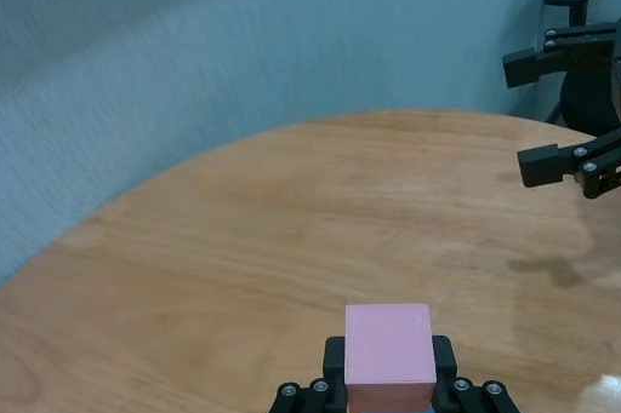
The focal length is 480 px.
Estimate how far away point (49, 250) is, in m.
0.396
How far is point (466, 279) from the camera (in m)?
0.307
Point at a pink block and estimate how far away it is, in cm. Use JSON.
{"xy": [389, 351], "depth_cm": 16.2}
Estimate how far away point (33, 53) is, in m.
0.347
